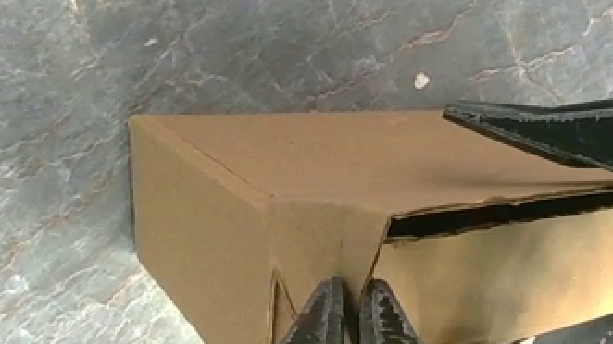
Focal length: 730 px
the cardboard @ <500, 245> lateral side = right
TCP to the cardboard @ <500, 245> along tool axis = 2.8 cm
